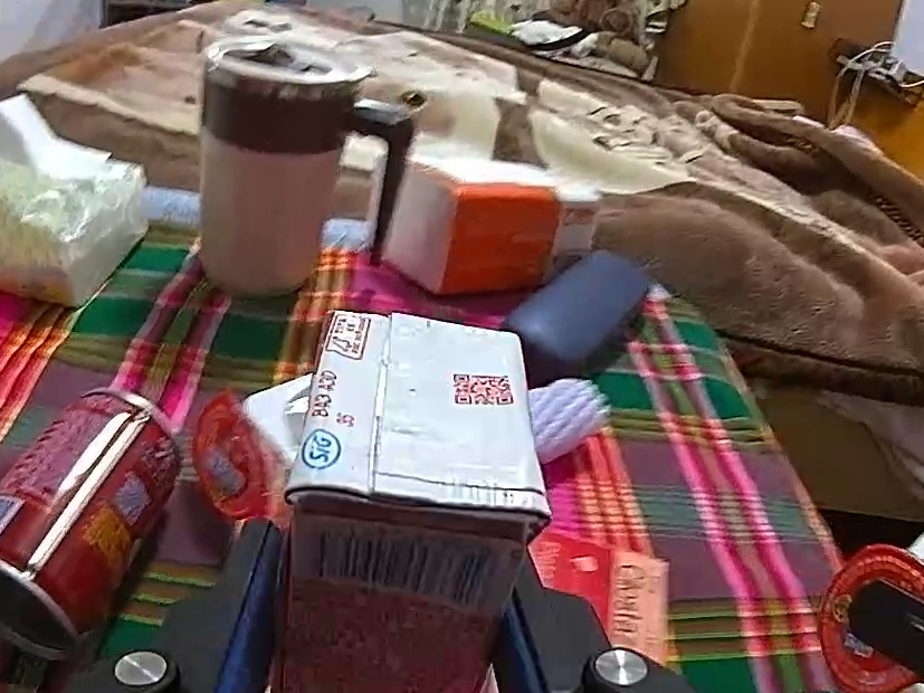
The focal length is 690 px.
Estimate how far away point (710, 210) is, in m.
0.715
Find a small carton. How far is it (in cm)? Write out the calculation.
Location: (413, 485)
Endpoints: (293, 518), (522, 555)
Span in the image = √((522 − 293)² + (555 − 518)²) = 232 px
Real span ≈ 3.0 cm
Distance from the camera = focal length × real span ÷ span in the image = 690 × 3.0 ÷ 232 = 8.9 cm
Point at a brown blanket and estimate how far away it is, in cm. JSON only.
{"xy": [836, 274], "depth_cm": 67.7}
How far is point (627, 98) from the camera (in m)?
1.635
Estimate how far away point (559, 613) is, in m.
0.090
